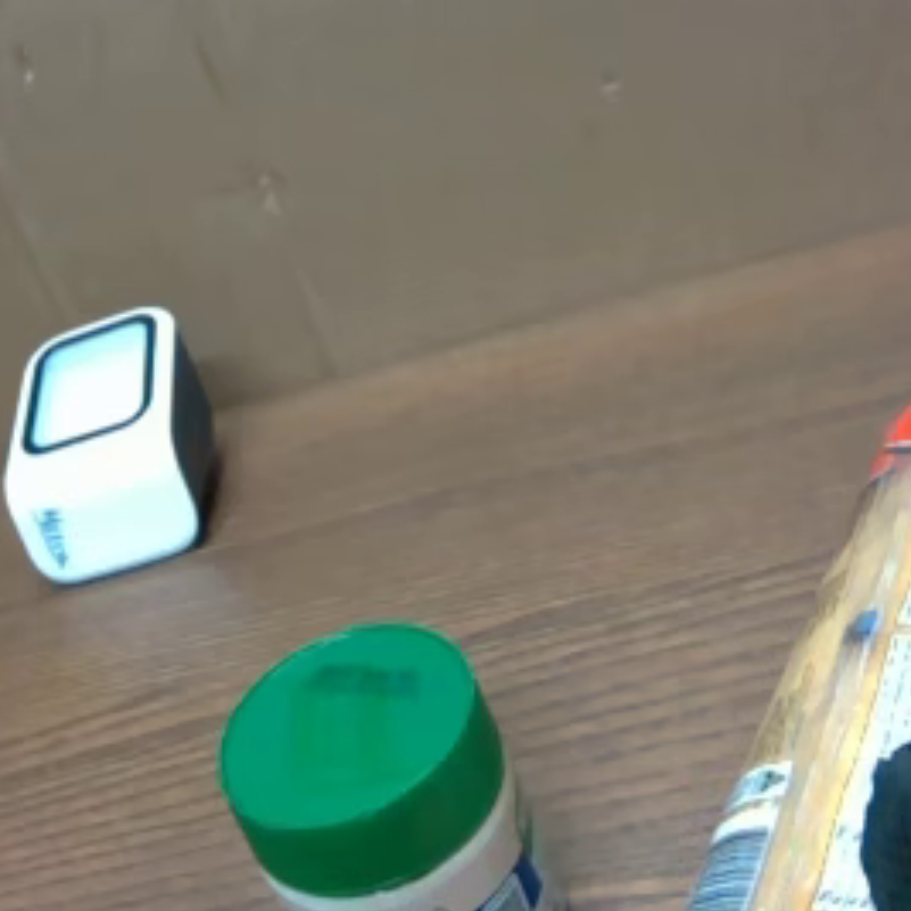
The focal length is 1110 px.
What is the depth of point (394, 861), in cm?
23.8
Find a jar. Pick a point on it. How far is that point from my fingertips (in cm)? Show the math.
Where the fingertips would meet: pixel (339, 795), depth: about 9.5 cm
Jar: pixel (370, 783), depth: about 24.2 cm
Ahead = object depth - fingertip depth = 24.2 - 9.5 = 14.7 cm
Right of the fingertips: about 0.6 cm
Down from the fingertips: about 5.1 cm
Straight-line distance = sqrt(ahead^2 + right^2 + down^2) = sqrt(14.7^2 + 0.6^2 + 5.1^2) = 15.6 cm
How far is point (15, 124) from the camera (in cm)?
61.7
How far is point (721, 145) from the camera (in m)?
0.566
